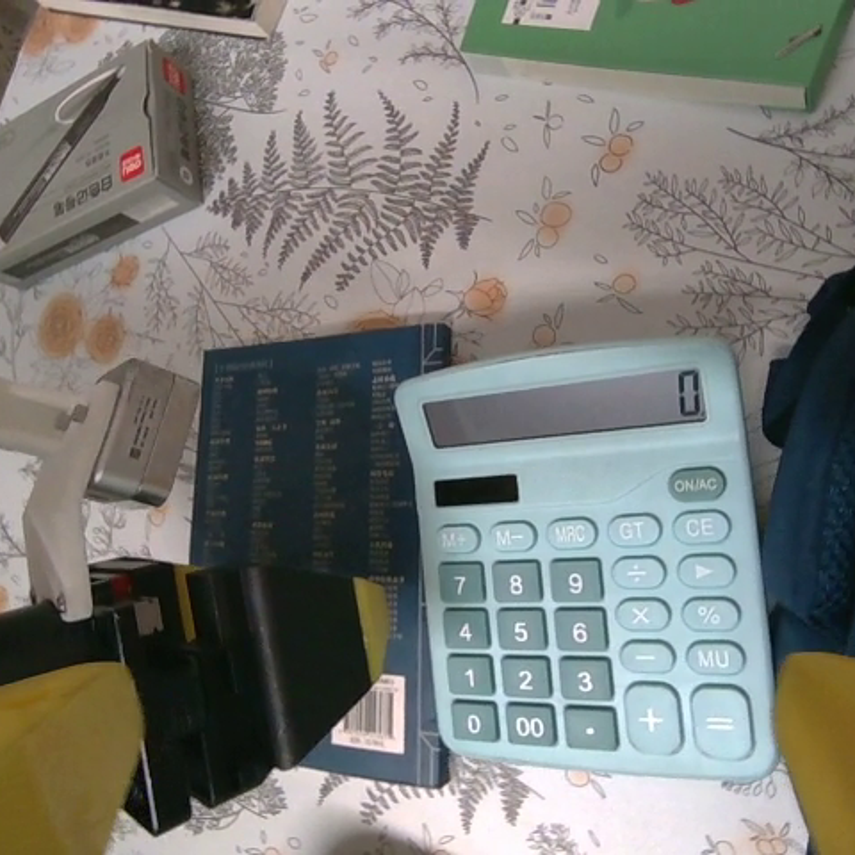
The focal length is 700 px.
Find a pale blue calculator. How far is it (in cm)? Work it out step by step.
Position in the image: (586, 554)
Opposite edges: (563, 352), (611, 771)
Size in the image = sqrt((611 - 563)**2 + (771 - 352)**2) = 422 px
True size ~ 14.5 cm
Distance = focal length * true size / size in the image = 700 * 14.5 / 422 = 24.1 cm
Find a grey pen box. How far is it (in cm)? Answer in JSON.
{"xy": [77, 161], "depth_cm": 36.7}
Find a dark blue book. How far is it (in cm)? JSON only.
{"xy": [293, 446], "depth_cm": 30.9}
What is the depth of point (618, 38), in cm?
27.0
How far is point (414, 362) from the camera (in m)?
0.289
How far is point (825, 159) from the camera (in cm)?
24.7
